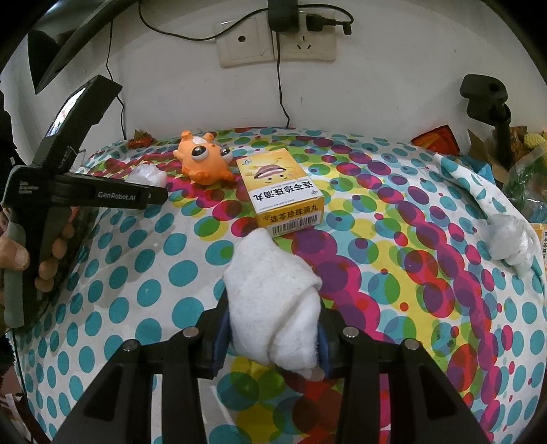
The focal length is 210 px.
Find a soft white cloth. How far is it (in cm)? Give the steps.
Pixel: (272, 287)
Edges: (228, 299), (320, 305)
Size in the image = sqrt((320 - 228)^2 + (305 - 299)^2) = 92 px
Physical size: about 4.1 cm
Depth = focal length * physical size / size in the image = 210 * 4.1 / 92 = 9.4 cm
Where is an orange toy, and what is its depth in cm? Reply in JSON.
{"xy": [204, 159], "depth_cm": 19.0}
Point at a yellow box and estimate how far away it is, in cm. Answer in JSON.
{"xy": [287, 202], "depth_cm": 14.4}
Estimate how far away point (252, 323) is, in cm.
8.1
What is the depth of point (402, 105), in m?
0.219
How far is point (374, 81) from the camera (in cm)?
20.9
